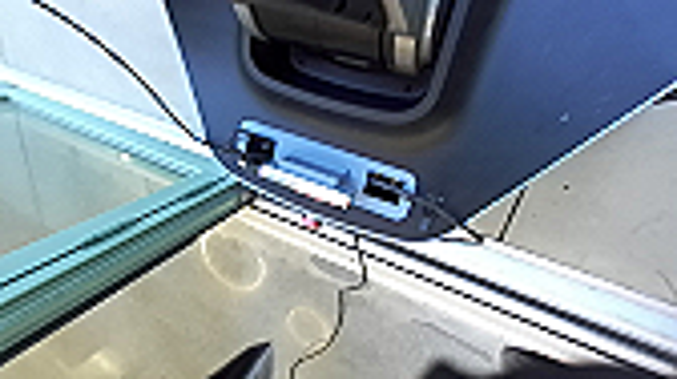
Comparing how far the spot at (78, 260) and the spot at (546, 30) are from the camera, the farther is the spot at (78, 260).
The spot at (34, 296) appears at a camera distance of 20.7 inches.
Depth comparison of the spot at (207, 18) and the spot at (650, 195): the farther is the spot at (650, 195).
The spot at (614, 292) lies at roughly 22.3 inches from the camera.
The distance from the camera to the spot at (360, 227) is 16.3 inches.
